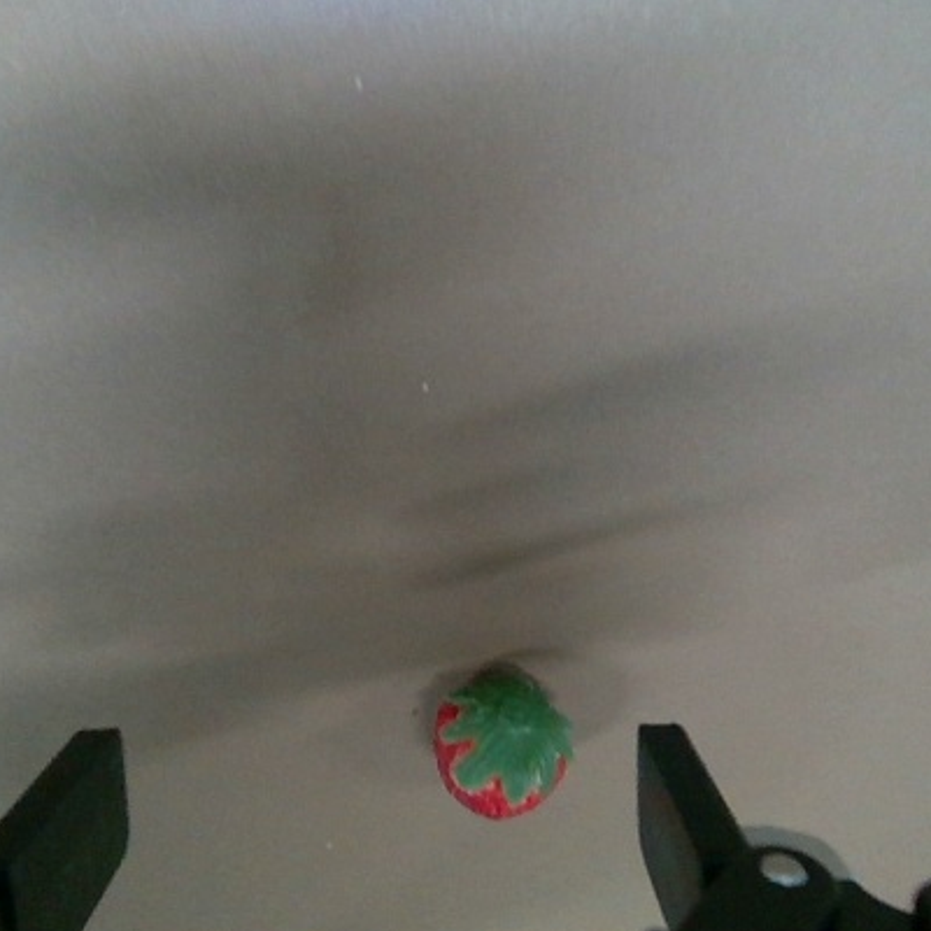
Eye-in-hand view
I need to know whether the small red green-capped strawberry is less than 0.03 m from the hand's fingertips.
Options: Yes | No

No

